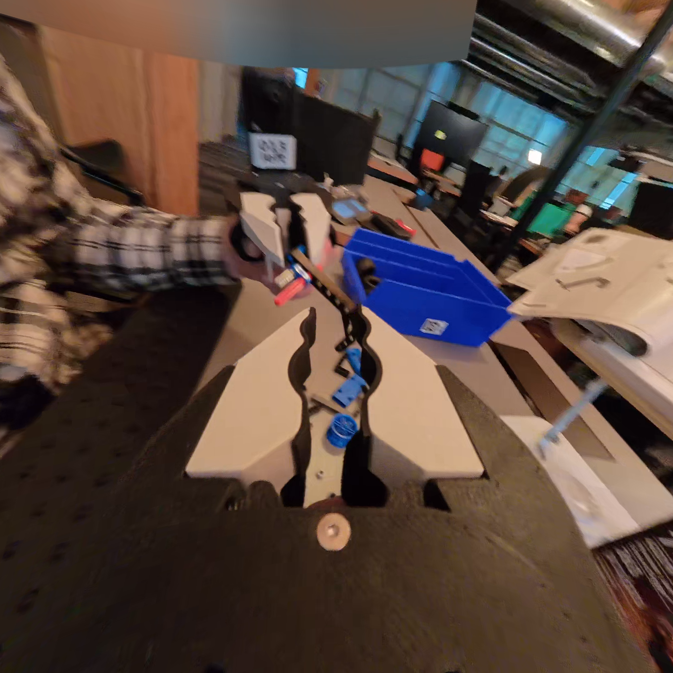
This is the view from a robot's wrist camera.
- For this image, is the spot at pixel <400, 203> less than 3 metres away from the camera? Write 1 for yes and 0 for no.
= 1
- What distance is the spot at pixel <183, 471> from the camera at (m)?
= 0.062
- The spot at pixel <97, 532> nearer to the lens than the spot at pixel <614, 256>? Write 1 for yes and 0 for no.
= 1
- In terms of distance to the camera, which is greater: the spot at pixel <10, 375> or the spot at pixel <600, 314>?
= spot at pixel <600, 314>
